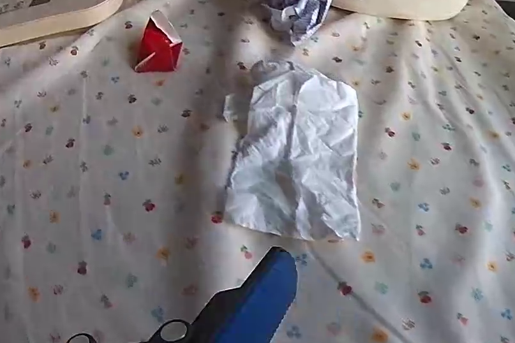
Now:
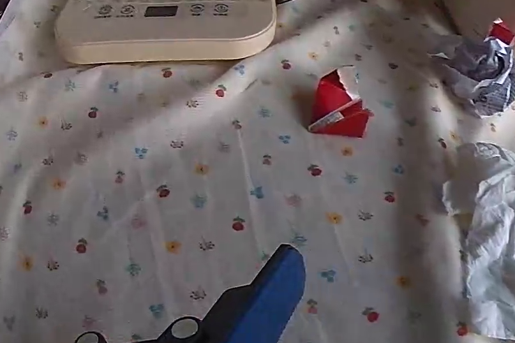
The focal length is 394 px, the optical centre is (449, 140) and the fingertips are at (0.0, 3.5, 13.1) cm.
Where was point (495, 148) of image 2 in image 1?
[286, 63]
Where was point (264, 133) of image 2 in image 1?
[102, 77]
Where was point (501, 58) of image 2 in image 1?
out of view
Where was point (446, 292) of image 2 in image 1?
[209, 185]
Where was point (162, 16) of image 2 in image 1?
[40, 4]
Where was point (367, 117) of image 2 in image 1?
[179, 53]
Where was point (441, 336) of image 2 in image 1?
[198, 224]
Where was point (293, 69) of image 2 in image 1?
[134, 27]
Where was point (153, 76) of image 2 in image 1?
[33, 50]
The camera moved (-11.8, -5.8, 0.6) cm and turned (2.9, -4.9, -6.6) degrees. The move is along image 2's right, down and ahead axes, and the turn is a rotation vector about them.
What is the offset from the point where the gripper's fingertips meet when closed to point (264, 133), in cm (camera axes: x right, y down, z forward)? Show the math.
In image 1: (102, 77)
Lens distortion: too large to triangulate
Estimated depth ~ 21.6 cm
Right of the camera ~ -11.0 cm
Down from the camera ~ -0.4 cm
Offset = (right, down, depth) - fingertips = (-11.0, -0.4, 21.6) - (0.0, 3.5, 13.1) = (-11.0, -3.9, 8.5) cm
Between the fingers? no
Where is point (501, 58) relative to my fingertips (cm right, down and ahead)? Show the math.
In image 1: out of view, so can't triangulate
Estimated depth ~ 28.8 cm
Right of the camera = (x - centre x) * depth / focal length = (501 - 449) * 28.8 / 394 = 3.8 cm
Down from the camera = (y - centre y) * depth / focal length = (58 - 140) * 28.8 / 394 = -6.0 cm
Offset = (right, down, depth) - fingertips = (3.8, -6.0, 28.8) - (0.0, 3.5, 13.1) = (3.8, -9.5, 15.7) cm
Between the fingers? no
